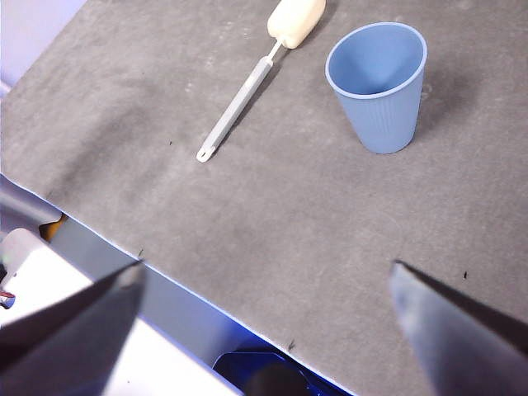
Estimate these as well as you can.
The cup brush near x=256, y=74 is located 407 mm from the end effector's fingertips.
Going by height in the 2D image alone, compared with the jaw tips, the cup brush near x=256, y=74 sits higher.
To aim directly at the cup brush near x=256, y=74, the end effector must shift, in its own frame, up.
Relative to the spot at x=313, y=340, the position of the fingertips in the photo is higher.
